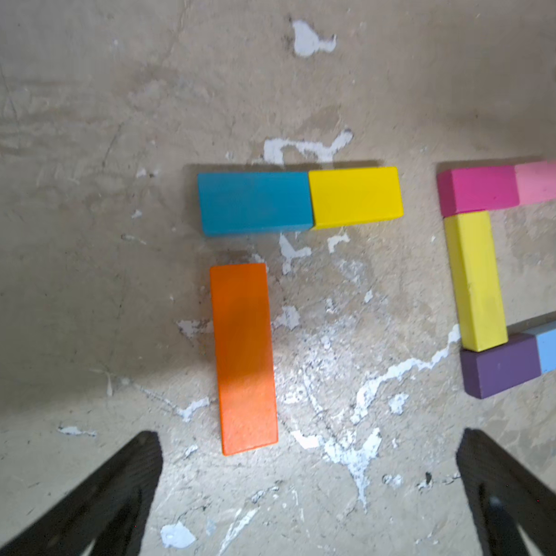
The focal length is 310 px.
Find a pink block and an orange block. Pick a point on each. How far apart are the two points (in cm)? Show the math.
Pink block: pixel (544, 182), depth ≈ 24.2 cm
Orange block: pixel (241, 313), depth ≈ 16.0 cm
Offset across the image ≈ 23.2 cm
Depth offset = 24.2 - 16.0 = 8.2 cm
Straight-line distance = √(offset across the image² + depth offset²) = √(23.2² + 8.2²) = 24.6 cm
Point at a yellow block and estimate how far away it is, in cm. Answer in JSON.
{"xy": [356, 195], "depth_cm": 18.5}
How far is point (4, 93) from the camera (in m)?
0.143
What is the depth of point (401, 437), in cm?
20.6
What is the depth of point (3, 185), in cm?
14.1
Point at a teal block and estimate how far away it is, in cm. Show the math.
Location: (248, 201)
Edges: (200, 205), (310, 198)
Span in the image = √((310 - 200)² + (205 - 198)²) = 110 px
True span ≈ 5.8 cm
Depth = focal length × true span / span in the image = 310 × 5.8 / 110 = 16.3 cm
